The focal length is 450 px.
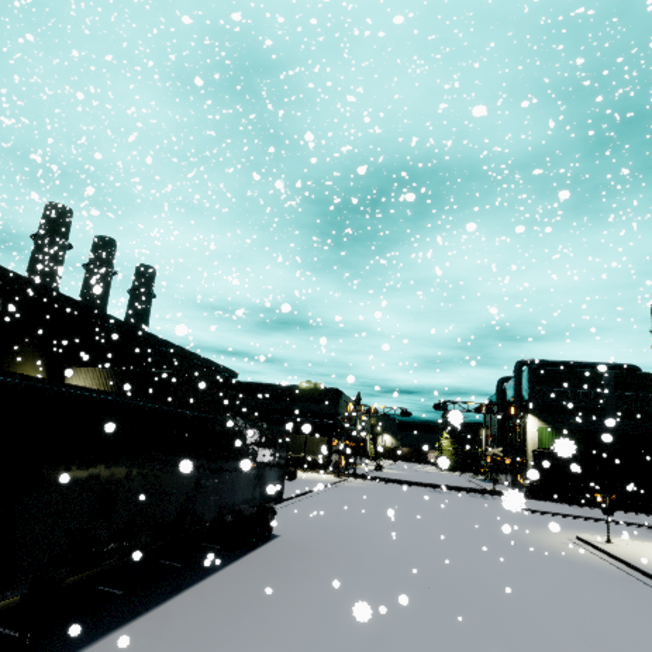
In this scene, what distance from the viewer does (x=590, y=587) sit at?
48.7 ft

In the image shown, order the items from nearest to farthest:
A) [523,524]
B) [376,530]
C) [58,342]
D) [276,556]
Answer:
[276,556] → [376,530] → [58,342] → [523,524]

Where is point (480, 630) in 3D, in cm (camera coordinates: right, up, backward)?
(328, -662, -988)

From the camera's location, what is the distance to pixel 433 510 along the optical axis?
100 ft

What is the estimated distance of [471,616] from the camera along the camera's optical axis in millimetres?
10698

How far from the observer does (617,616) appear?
40.1 feet

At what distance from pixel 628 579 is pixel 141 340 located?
1269 inches

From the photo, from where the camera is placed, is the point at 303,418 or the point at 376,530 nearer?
the point at 376,530

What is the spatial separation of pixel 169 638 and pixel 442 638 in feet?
17.7

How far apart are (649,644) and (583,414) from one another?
50.2 m

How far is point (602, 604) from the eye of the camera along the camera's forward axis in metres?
13.1

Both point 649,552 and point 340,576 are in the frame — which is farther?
point 649,552

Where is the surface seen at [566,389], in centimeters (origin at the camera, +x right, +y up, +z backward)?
(2819, -788, -5627)

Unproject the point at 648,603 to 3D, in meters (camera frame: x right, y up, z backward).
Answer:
(9.32, -8.20, -13.88)

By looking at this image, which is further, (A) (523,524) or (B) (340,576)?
(A) (523,524)

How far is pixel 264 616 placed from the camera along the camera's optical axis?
9.00 m

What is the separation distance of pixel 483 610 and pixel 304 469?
4312cm

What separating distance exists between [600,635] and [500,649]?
3.22 metres

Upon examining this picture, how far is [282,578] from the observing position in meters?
11.7

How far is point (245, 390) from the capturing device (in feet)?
209

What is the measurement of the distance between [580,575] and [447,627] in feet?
31.0

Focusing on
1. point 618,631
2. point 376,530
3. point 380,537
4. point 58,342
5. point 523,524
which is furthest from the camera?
point 523,524

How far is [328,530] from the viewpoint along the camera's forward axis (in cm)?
1915
